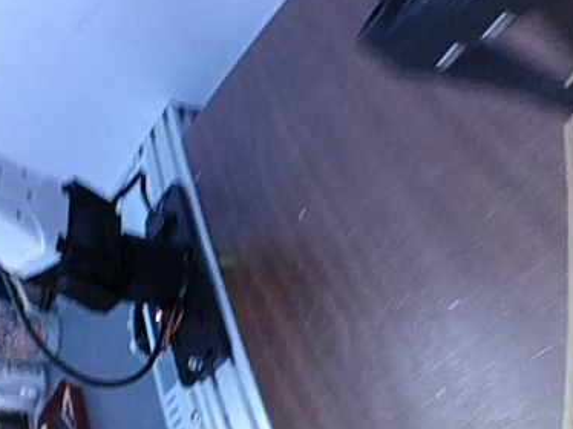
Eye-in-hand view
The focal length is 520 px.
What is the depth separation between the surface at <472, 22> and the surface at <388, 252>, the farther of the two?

It's 190 millimeters deeper.

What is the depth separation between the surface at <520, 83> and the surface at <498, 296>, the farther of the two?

It's 113 millimeters deeper.

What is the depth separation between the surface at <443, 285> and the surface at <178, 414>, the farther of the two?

It's 157 millimeters deeper.

